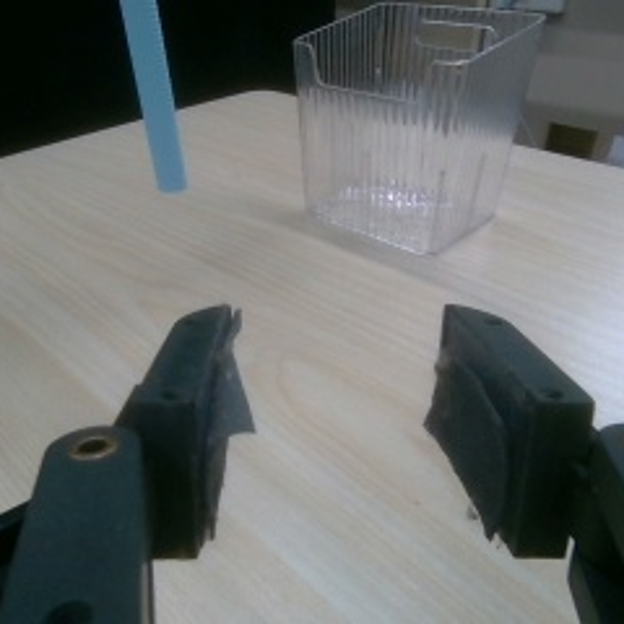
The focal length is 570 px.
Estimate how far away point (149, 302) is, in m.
0.291
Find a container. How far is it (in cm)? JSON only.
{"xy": [432, 84], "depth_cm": 27.0}
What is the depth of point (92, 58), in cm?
59.1
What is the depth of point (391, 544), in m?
0.178
